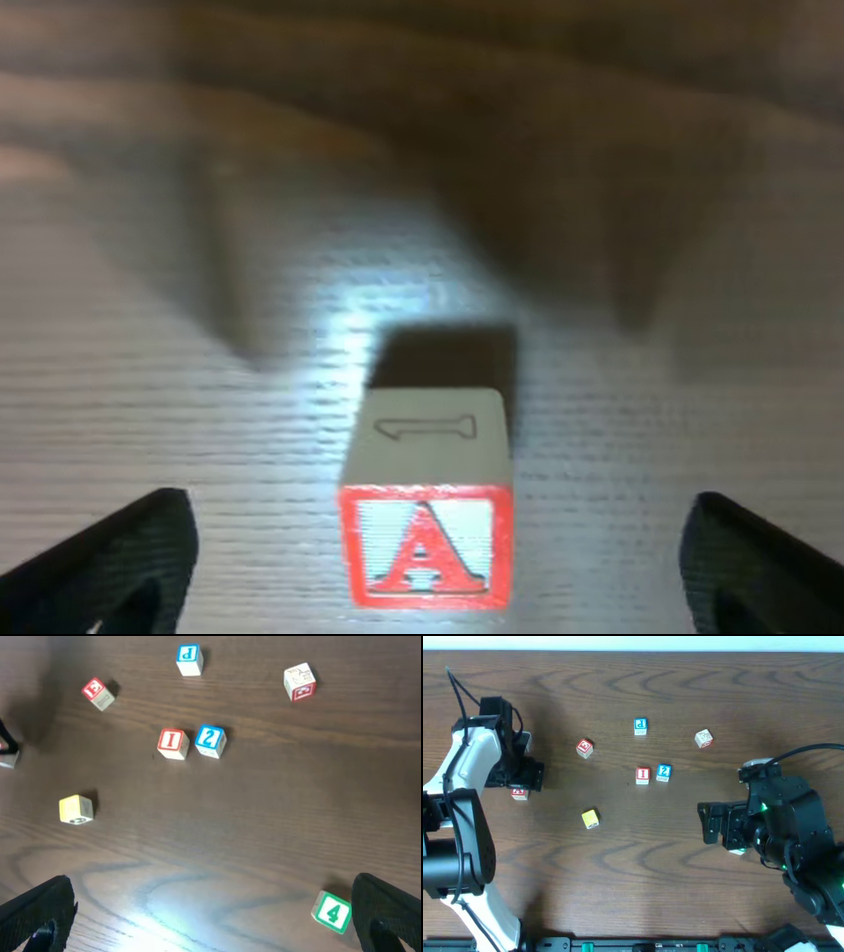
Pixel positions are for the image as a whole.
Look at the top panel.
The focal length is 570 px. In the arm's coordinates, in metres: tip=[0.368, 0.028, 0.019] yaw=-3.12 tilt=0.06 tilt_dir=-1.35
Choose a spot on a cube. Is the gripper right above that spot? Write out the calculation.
Cube: pixel (424, 511)
Spot straight below the gripper: (427, 520)
Offset right in the picture ≈ -0.001 m
Offset up in the picture ≈ 0.003 m
Picture right, in the arm's axes = (cos(yaw), sin(yaw)) = (cos(-3.12), sin(-3.12)) = (-1.000, -0.022)
Picture up, in the arm's axes = (-sin(yaw), cos(yaw)) = (0.022, -1.000)
Move = offset right · picture right + offset up · picture up = -0.001 · (-1.000, -0.022) + 0.003 · (0.022, -1.000) = (0.001, -0.003) m
Target = tip + move = (0.368, 0.028) + (0.001, -0.003) = (0.369, 0.025) m
Length of the move = √(0.001² + (-0.003)²) = 0.003 m
Lined up (within 0.02 m)? 0.003 < 0.02, so yes
